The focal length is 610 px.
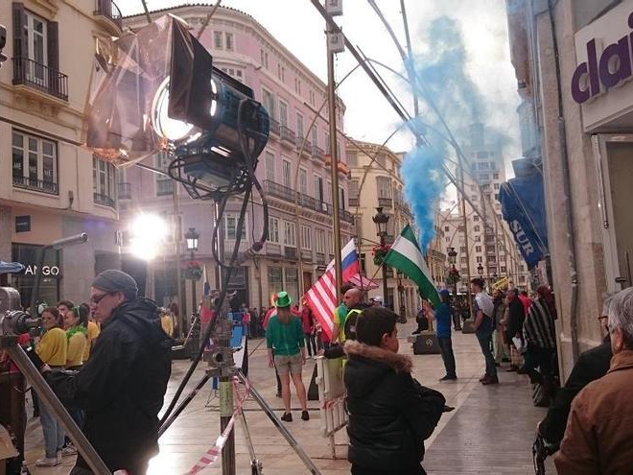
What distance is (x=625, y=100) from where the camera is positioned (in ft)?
20.3

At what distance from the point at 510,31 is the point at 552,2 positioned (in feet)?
22.7

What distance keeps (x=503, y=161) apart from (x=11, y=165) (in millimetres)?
14188

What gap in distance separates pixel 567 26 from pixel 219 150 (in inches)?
214

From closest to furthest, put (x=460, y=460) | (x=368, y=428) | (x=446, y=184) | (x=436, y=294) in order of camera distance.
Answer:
(x=368, y=428) < (x=460, y=460) < (x=436, y=294) < (x=446, y=184)

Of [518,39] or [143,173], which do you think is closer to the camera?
[518,39]

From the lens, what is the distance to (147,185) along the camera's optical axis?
1560 inches

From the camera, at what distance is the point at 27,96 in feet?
61.5

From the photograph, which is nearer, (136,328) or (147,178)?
(136,328)

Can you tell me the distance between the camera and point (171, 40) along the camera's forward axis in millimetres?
3241

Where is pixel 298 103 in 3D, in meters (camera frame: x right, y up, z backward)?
(-1.36, 10.50, -47.61)

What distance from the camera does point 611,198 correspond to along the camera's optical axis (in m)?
6.74

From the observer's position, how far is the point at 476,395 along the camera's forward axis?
33.7 ft

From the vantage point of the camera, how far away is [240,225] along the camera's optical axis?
3.65 m

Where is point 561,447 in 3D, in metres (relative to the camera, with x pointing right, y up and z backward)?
(0.93, -0.80, -2.25)

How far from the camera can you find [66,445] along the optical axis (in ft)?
26.6

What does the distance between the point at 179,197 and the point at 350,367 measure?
36.4 metres

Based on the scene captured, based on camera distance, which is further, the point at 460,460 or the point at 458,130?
the point at 458,130

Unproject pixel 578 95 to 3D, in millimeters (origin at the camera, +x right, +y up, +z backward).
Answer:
(3060, 1657, -6927)

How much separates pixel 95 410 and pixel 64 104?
18.5 m

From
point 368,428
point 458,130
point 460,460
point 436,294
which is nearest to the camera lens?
point 368,428

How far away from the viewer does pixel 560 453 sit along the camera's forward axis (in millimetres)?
2233

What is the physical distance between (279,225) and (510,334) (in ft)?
105
